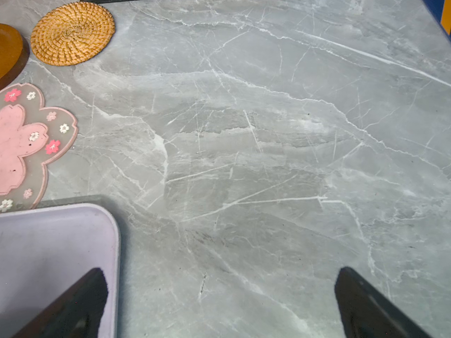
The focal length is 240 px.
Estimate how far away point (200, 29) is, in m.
0.316
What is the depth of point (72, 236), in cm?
21.0
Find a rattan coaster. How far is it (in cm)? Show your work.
Pixel: (73, 32)
Edges: (32, 50), (112, 17)
Size in the image = √((112 − 32)² + (50 − 17)²) = 87 px
Real size ≈ 10.8 cm
Depth = focal length × real size ÷ size in the image = 240 × 10.8 ÷ 87 = 29.8 cm
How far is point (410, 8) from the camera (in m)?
0.330
